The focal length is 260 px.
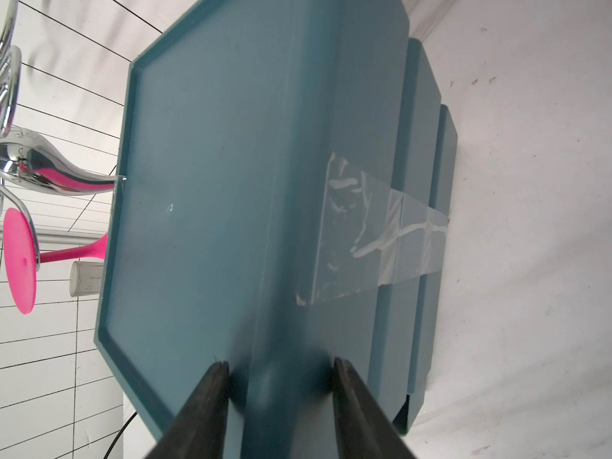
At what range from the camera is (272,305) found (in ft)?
0.261

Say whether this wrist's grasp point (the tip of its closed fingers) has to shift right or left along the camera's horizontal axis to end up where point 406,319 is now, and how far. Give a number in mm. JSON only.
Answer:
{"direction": "right", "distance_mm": 73}

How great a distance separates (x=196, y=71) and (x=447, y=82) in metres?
0.251

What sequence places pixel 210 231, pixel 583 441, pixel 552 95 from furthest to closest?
pixel 552 95 > pixel 583 441 > pixel 210 231

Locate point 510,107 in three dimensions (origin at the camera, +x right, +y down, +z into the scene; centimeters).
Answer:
(17.6, -9.9, 24.3)

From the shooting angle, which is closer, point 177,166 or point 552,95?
point 177,166

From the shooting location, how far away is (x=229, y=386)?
92 millimetres

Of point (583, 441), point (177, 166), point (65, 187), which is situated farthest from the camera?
point (65, 187)

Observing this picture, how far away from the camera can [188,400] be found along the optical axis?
0.234ft

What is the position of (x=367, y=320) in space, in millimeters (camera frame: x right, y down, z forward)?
(27, 38, 119)

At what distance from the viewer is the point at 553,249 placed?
21.9 centimetres

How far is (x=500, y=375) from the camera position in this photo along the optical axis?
22.8cm

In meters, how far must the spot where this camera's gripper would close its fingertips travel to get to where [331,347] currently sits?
0.021

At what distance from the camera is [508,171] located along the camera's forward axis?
0.239 meters

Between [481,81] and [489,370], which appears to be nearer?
[489,370]

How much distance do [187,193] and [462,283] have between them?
0.245 meters

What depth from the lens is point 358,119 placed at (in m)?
0.098

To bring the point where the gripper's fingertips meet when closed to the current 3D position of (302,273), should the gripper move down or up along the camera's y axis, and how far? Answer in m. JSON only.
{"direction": "up", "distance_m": 0.038}

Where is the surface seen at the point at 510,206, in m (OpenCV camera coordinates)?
(0.171, -0.018, 0.236)

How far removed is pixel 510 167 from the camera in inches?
9.41

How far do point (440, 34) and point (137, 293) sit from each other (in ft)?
1.176

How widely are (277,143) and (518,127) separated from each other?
0.805 feet

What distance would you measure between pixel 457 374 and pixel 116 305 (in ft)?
0.946

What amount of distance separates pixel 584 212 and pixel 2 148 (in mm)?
484

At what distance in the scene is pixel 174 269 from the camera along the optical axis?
129 millimetres

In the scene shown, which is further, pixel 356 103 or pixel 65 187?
pixel 65 187

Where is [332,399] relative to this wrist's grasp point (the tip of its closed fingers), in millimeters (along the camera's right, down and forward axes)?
(18, 7, 1)
